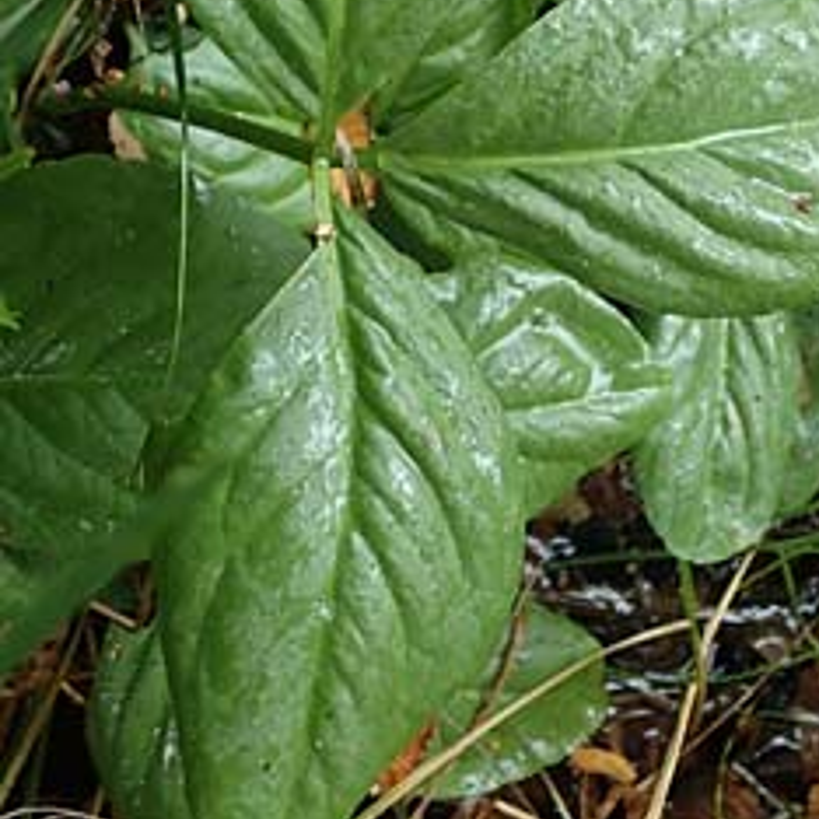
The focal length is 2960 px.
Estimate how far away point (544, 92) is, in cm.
38.6
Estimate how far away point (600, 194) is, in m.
0.387
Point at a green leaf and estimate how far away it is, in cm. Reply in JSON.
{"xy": [327, 554], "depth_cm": 34.6}
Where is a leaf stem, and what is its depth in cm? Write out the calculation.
Position in the image: (180, 113)
Opposite edges: (43, 96), (313, 145)
Span in the image = sqrt((313 - 43)^2 + (145 - 96)^2) = 274 px
Physical span: about 3.6 cm
Depth = focal length * physical span / span in the image = 2960 * 3.6 / 274 = 38.9 cm
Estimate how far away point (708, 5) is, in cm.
39.0
